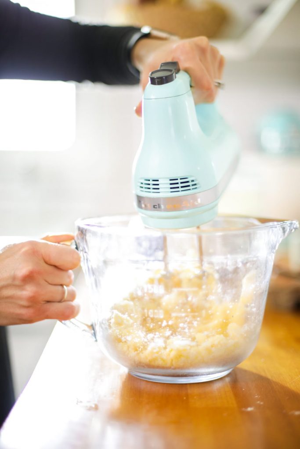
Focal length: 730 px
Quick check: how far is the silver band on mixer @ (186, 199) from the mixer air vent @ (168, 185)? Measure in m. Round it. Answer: ~0.02 m.
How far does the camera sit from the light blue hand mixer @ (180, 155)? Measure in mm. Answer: ~648 mm.
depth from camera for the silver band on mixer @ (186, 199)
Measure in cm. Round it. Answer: ~65 cm.
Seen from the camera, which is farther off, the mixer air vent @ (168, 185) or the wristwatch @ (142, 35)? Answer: The wristwatch.
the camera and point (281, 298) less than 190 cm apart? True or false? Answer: True.
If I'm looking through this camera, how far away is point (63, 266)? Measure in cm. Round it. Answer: ~67 cm.
